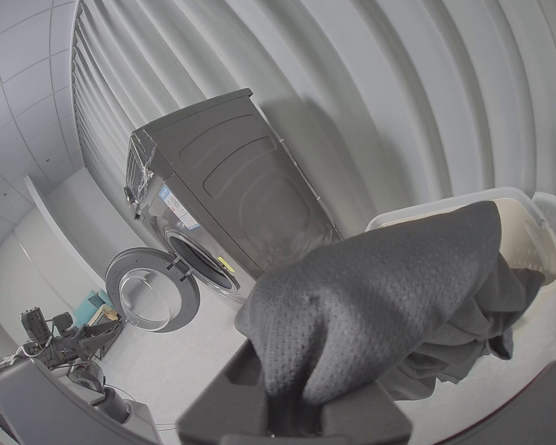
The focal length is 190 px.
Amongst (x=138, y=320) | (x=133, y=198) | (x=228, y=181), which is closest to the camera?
(x=228, y=181)

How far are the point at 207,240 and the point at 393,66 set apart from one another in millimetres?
686

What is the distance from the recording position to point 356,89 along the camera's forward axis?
0.542 meters

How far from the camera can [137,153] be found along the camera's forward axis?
0.312 m

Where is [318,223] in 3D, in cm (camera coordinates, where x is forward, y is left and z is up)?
(66.1, -14.2, -0.5)

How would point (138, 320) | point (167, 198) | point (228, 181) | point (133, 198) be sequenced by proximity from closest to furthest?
point (167, 198)
point (228, 181)
point (133, 198)
point (138, 320)

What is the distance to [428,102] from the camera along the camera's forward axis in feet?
1.424

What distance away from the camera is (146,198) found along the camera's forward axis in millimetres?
456

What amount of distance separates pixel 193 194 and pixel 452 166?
0.836 metres

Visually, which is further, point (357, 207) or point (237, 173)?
point (357, 207)

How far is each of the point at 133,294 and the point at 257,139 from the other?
879mm

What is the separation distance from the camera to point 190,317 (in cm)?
83.1

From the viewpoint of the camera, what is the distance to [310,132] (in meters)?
0.698

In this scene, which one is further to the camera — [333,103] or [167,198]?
[333,103]

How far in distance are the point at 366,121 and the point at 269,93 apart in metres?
0.373

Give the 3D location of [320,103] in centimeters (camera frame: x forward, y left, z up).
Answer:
(56.0, -14.1, 40.3)

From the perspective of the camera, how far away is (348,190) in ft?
2.633

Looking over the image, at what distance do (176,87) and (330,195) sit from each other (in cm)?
94.6

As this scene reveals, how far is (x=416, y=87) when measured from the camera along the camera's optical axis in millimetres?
410

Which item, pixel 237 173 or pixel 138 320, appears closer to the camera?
pixel 237 173

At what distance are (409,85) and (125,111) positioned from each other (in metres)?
1.711

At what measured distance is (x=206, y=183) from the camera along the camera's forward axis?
15.75 inches

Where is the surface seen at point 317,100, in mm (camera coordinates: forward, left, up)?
(565, -133, 414)
